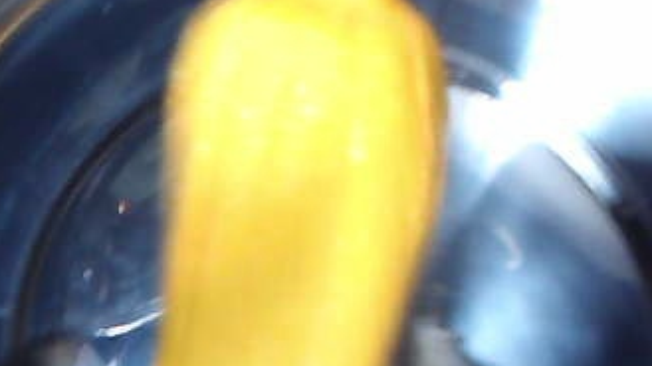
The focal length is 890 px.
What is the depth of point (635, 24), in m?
0.144
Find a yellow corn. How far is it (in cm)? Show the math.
Position in the image: (292, 281)
Edges: (164, 301), (402, 326)
Size in the image = √((402 - 164)² + (326 - 301)²) = 239 px
True size ≈ 3.4 cm
Distance from the camera = focal length · true size / size in the image = 890 · 3.4 / 239 = 12.7 cm
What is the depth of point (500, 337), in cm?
16.8
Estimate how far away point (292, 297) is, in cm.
12.5
